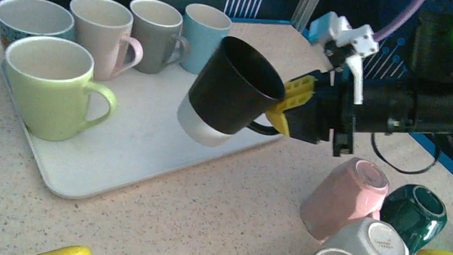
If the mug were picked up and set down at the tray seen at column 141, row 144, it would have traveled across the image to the left.
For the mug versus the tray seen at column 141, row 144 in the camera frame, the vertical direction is up.
